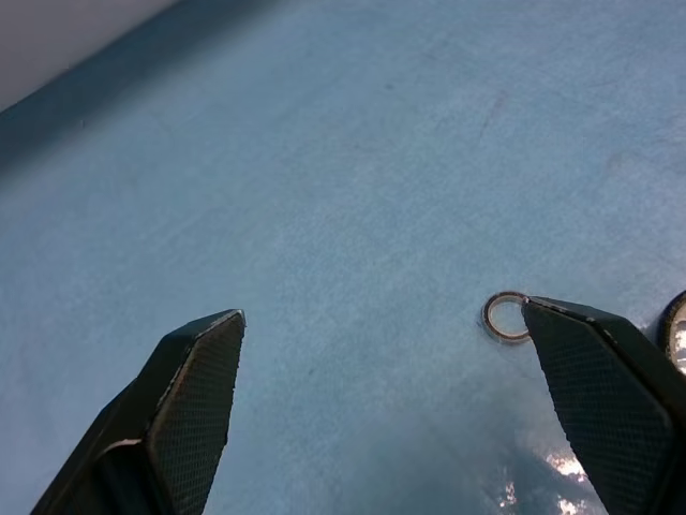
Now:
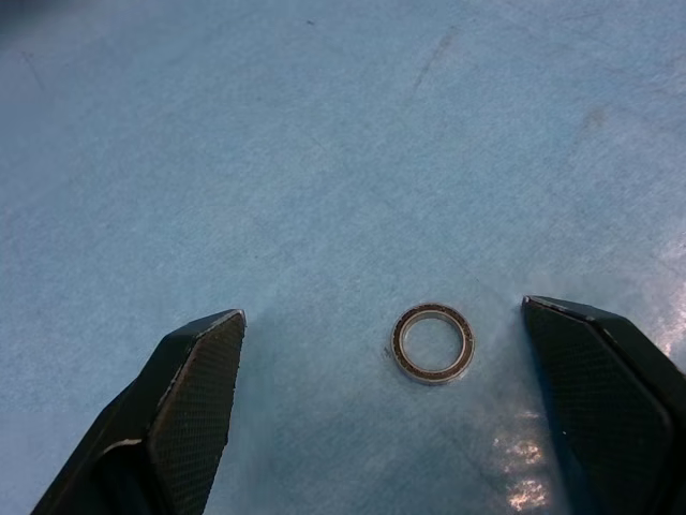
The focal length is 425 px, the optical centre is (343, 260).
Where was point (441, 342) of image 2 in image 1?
[515, 318]
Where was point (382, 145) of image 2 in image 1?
[458, 181]
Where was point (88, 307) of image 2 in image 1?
[248, 301]
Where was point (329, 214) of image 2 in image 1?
[424, 232]
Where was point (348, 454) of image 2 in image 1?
[458, 392]
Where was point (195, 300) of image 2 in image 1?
[331, 294]
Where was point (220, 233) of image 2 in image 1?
[343, 247]
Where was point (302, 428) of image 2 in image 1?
[424, 377]
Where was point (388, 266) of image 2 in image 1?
[473, 268]
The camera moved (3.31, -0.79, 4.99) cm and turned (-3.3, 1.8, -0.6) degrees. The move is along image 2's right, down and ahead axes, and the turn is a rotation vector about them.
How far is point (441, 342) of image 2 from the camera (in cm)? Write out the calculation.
Same point in image 1: (515, 318)
Lens distortion: small
With the camera's turn undone = (515, 318) rotated by (3.3, -1.8, 0.6) degrees = (498, 294)
Parallax in x = 498 - 441 = 57 px
Pixels from centre = 498 - 343 = 155 px
Depth = (focal length · move right - pixels from centre · move ahead) / parallax = (425 · 3.31 - 155 · 4.99) / 57 = (1406.75 - 773.45) / 57 = 633.3 / 57 = 11.1 cm
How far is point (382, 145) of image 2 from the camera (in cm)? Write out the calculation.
Same point in image 1: (458, 181)
Lens distortion: small
With the camera's turn undone = (458, 181) rotated by (3.3, -1.8, 0.6) degrees = (446, 157)
Parallax in x = 446 - 382 = 64 px
Pixels from centre = 446 - 343 = 103 px
Depth = (focal length · move right - pixels from centre · move ahead) / parallax = (425 · 3.31 - 103 · 4.99) / 64 = (1406.75 - 513.97) / 64 = 892.78 / 64 = 13.9 cm
